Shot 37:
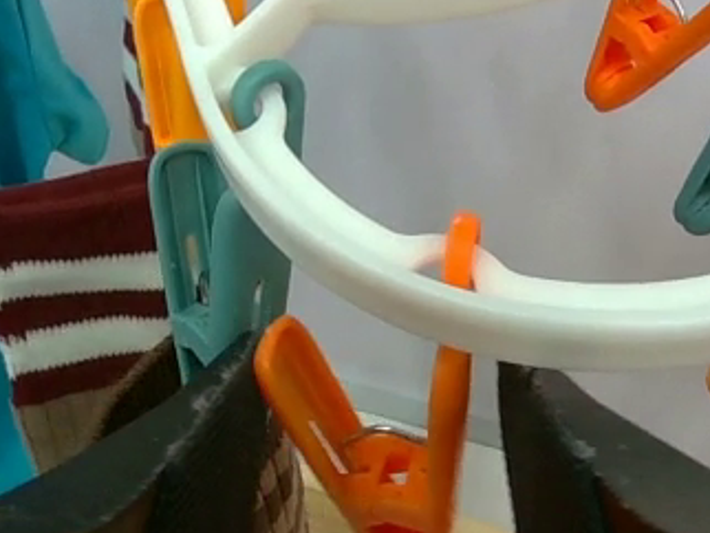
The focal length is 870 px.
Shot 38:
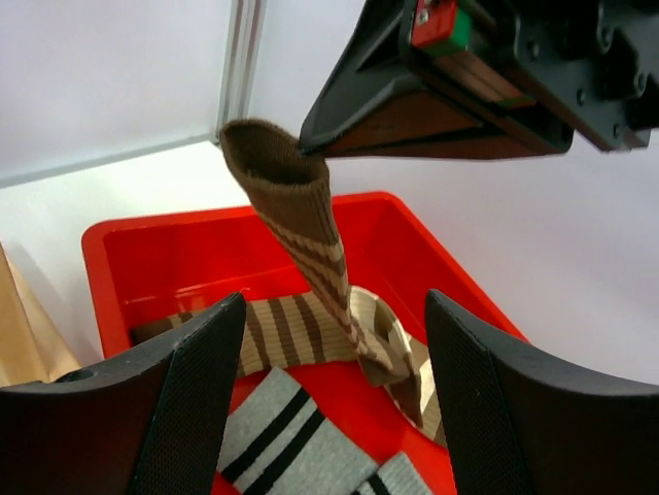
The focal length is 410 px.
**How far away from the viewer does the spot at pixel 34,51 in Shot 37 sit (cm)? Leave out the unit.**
41.8

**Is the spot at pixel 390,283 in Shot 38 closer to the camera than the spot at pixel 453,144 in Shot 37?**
yes

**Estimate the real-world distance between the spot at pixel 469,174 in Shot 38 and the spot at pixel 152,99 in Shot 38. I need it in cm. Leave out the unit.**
38.0

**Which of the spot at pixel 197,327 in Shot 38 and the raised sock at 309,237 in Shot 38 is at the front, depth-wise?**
spot at pixel 197,327 in Shot 38

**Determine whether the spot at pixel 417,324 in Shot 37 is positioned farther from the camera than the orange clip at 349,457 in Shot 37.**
no

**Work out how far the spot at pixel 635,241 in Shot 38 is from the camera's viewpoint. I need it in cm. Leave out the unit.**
34.4

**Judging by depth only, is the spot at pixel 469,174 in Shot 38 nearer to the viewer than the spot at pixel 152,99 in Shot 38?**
yes

